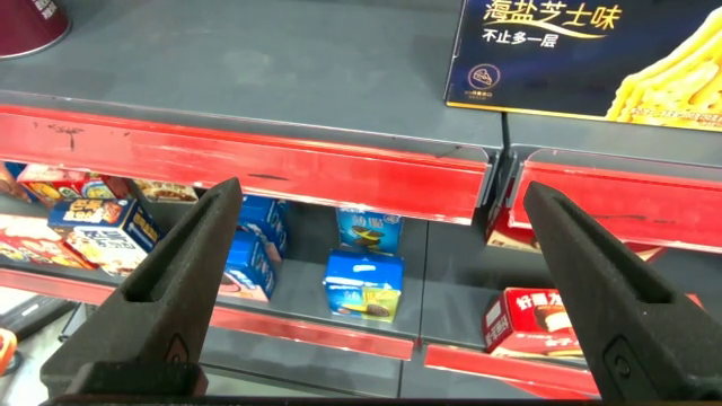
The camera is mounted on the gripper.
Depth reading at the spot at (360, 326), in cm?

55.7 cm.

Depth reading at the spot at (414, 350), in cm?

62.1 cm.

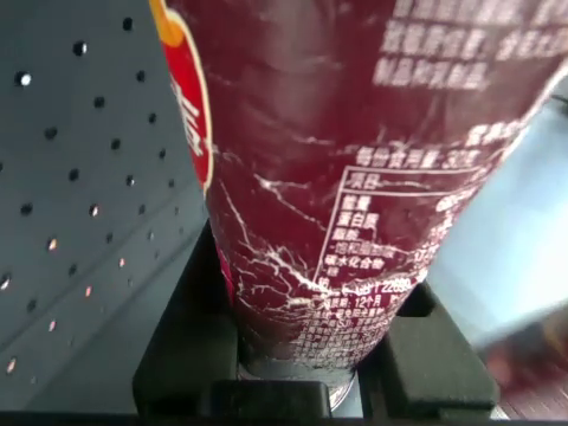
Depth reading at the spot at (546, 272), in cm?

30.8 cm.

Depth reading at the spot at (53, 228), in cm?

17.1 cm.

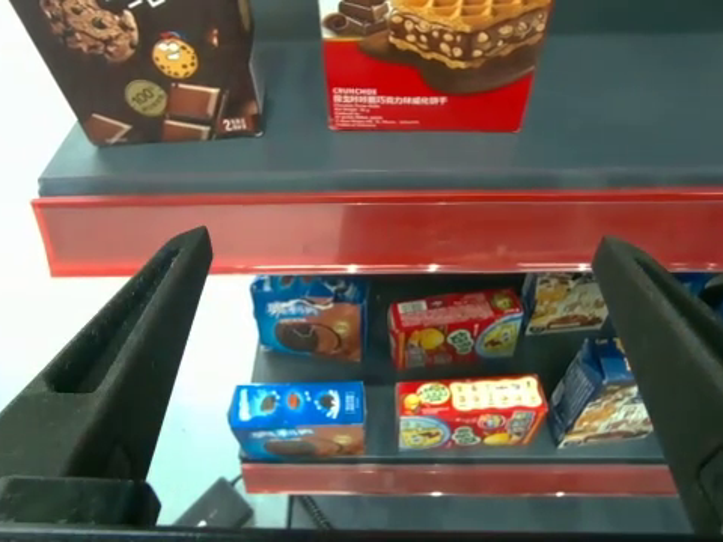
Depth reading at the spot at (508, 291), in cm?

57.6 cm.

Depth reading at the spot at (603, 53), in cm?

29.8 cm.

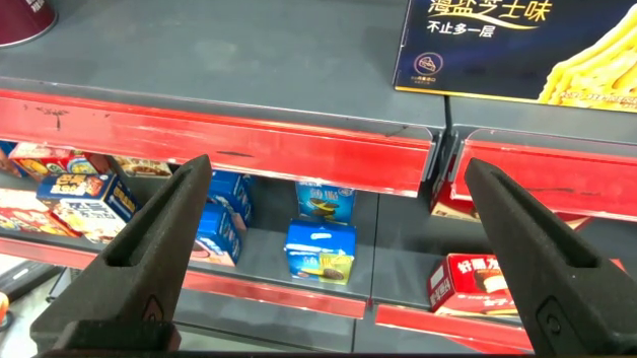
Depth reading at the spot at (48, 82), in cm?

23.4 cm.

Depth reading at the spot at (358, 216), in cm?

62.8 cm.

